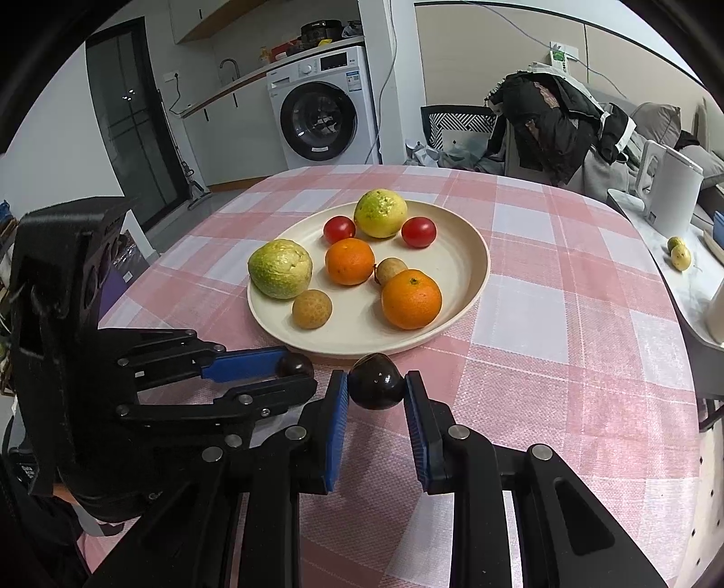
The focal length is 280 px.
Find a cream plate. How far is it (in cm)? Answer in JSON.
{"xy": [358, 329], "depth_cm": 21.2}
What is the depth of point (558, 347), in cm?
17.6
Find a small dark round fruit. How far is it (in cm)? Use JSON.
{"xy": [375, 384], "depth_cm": 12.4}
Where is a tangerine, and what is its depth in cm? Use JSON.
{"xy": [411, 295], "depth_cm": 18.5}
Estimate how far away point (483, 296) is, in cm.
22.3
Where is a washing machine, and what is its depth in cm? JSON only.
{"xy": [322, 105], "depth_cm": 131.7}
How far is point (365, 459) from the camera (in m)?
0.147
